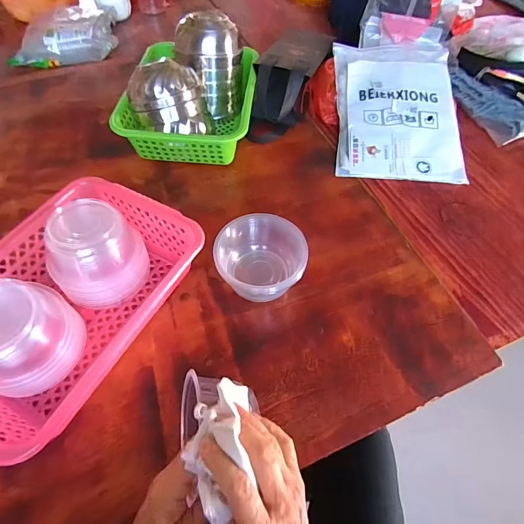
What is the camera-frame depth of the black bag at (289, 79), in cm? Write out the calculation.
Opposite edges: (305, 31), (255, 142)
Actual size parallel to the image plane ≈ 24.4 cm
Size in the image = √((305 - 255)² + (142 - 31)²) = 122 px
Focal length ≈ 350 px
Distance from the camera = focal length · actual size / size in the image = 350 · 24.4 / 122 = 70.0 cm
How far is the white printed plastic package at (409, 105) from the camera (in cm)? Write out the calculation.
Opposite edges: (400, 45), (400, 180)
Actual size parallel to the image plane ≈ 25.4 cm
Size in the image = 180 - 45 = 135 px
Distance from the camera = focal length · actual size / size in the image = 350 · 25.4 / 135 = 65.9 cm
